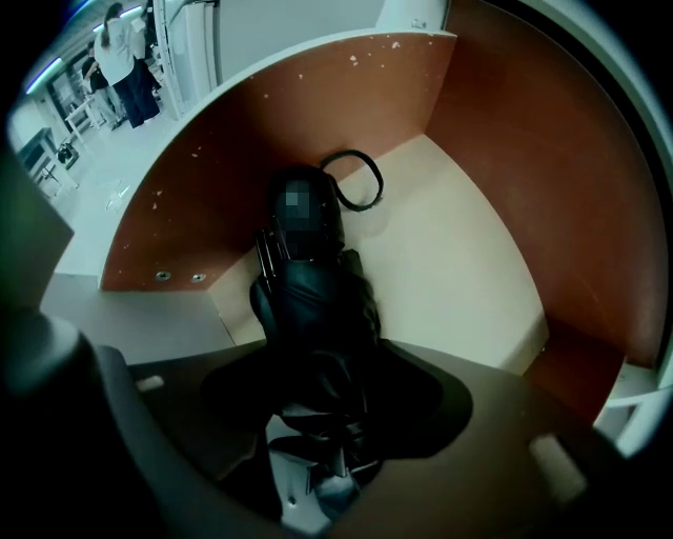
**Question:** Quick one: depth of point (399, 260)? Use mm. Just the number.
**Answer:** 119

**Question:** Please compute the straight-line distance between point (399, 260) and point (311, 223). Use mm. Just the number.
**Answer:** 75

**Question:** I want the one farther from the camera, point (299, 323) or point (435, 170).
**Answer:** point (435, 170)

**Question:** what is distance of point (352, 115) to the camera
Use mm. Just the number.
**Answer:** 75

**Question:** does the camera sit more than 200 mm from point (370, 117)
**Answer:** Nope.

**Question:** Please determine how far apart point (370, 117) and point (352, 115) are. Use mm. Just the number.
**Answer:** 16

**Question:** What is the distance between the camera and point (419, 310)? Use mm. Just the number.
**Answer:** 114

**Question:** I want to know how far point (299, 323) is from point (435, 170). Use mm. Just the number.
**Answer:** 160

